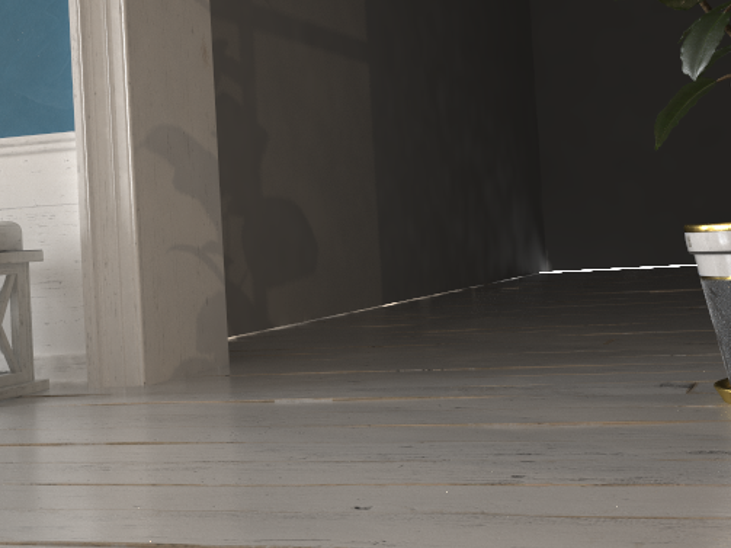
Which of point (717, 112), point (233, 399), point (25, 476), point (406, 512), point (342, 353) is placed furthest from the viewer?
point (717, 112)

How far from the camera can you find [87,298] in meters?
3.00

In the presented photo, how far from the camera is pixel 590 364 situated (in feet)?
9.21

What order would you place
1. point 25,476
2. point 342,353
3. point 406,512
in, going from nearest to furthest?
point 406,512, point 25,476, point 342,353

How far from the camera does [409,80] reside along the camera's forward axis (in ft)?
20.4

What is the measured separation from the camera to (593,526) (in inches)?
51.8

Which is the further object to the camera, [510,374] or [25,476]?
[510,374]

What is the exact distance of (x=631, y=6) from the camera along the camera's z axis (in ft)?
27.8

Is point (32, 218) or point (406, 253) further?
point (406, 253)

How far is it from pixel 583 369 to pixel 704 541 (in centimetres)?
149

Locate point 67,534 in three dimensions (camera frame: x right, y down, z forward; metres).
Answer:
(-0.32, 0.28, 1.45)

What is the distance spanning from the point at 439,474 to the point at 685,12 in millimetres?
7269

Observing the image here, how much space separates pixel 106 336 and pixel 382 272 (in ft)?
9.27

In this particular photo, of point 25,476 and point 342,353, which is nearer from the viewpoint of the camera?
point 25,476

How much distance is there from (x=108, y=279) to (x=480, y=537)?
72.9 inches

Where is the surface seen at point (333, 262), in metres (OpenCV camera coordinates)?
(-0.13, -0.05, 5.22)

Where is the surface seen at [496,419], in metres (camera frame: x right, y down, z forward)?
(0.21, 0.23, 2.10)

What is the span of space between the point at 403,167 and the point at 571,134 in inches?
114

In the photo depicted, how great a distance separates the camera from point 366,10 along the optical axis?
18.7 feet

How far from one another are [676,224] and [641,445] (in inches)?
272

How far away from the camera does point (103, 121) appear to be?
9.79 ft

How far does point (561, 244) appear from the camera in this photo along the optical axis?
8.72 meters

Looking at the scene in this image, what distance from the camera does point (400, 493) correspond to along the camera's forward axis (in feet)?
5.09
